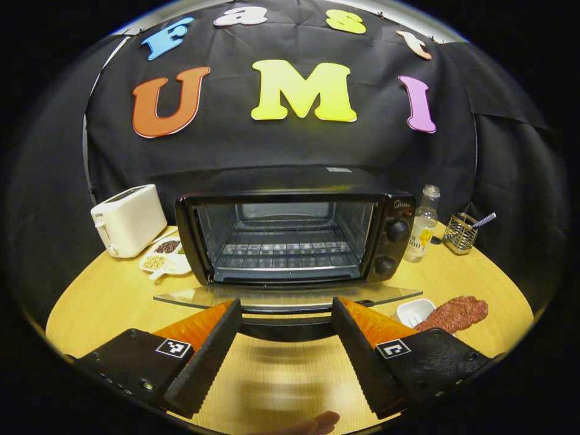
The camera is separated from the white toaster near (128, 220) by 33.2 cm.
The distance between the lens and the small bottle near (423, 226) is 31.3 cm.
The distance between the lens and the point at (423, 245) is 32.4 cm.
